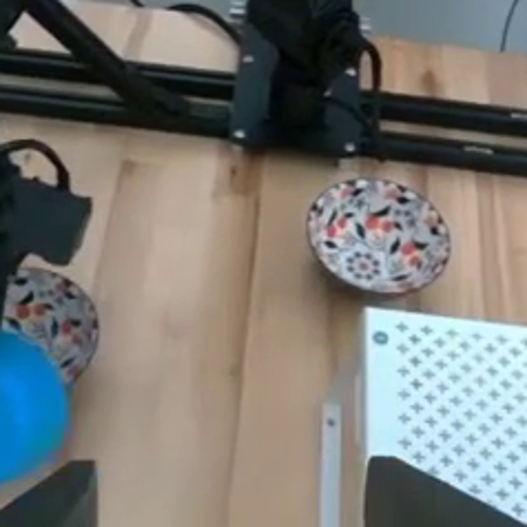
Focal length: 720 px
how wide the floral mini bowl near column 379, row 235 is? [cm] Reply in plain English.
Answer:
The floral mini bowl near column 379, row 235: about 11.8 centimetres.
